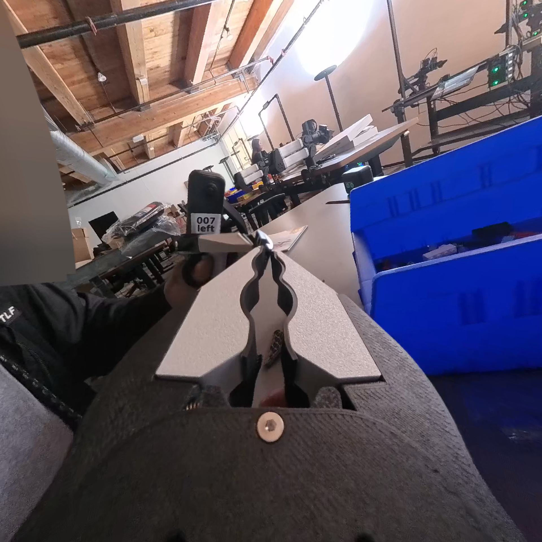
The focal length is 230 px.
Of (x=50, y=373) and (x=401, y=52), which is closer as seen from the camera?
(x=50, y=373)

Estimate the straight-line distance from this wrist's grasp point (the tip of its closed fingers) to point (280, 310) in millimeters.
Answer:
180

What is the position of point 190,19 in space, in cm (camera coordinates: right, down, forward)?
(-125.2, -391.0, 353.3)

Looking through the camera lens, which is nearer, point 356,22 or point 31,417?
point 31,417

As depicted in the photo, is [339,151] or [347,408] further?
[339,151]

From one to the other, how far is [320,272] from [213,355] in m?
0.306

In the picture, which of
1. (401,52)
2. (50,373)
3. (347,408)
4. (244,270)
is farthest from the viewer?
(401,52)

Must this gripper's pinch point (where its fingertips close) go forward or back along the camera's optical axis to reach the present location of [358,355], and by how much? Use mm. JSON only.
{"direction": "back", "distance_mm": 82}

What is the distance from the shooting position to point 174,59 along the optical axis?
4.156 metres

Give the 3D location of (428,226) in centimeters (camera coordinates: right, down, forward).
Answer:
(19.8, -5.6, 28.6)

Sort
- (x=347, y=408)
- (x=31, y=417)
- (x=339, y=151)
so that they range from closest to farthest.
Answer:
(x=347, y=408), (x=31, y=417), (x=339, y=151)

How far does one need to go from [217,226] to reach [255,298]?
226mm

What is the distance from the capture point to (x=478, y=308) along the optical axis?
0.400ft

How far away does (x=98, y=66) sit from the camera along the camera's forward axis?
350.2 centimetres

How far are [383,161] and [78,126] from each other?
5634 mm

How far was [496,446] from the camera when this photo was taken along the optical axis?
0.122 metres

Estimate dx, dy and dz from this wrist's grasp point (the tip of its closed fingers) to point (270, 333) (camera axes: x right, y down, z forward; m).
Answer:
(0.001, 0.093, 0.133)

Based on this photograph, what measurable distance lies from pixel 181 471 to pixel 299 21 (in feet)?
19.155

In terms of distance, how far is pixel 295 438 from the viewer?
4.9 centimetres

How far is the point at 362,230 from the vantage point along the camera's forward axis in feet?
1.001

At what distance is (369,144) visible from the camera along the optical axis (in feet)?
4.313

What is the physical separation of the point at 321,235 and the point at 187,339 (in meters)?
0.450

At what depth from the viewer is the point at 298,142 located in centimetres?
135.5

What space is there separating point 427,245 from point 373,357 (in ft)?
0.943

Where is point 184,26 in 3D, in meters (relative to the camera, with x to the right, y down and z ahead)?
(-1.368, -3.870, 3.606)

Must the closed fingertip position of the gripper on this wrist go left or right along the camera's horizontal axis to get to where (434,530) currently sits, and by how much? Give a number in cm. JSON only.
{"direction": "right", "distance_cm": 2.9}

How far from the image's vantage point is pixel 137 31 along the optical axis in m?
3.022
